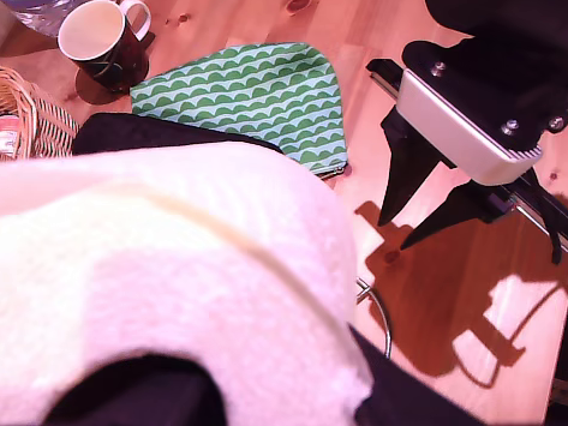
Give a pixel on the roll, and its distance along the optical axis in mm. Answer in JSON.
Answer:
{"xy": [129, 293], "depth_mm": 93}

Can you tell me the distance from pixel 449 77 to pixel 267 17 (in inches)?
17.19

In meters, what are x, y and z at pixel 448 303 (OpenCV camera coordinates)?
(0.147, 0.080, 0.498)

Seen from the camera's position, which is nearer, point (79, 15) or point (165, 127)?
point (165, 127)

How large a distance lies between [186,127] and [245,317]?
0.477 m

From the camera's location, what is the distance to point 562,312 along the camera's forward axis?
478 mm

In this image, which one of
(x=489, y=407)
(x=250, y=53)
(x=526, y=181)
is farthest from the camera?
(x=250, y=53)

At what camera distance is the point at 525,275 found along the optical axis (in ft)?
1.621

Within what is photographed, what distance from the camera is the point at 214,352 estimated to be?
0.094 meters

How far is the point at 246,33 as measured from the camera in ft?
2.138

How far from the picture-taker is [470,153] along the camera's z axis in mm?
262

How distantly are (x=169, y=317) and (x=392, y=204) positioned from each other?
31.7cm

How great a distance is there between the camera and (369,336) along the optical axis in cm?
50.0

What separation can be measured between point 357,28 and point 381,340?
35.0 cm

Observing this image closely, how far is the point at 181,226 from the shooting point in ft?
0.316

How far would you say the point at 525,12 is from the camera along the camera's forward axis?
9.43 inches

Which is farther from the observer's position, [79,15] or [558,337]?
[79,15]

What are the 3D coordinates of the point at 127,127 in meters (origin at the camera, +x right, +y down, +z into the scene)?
(-0.163, -0.089, 0.558)
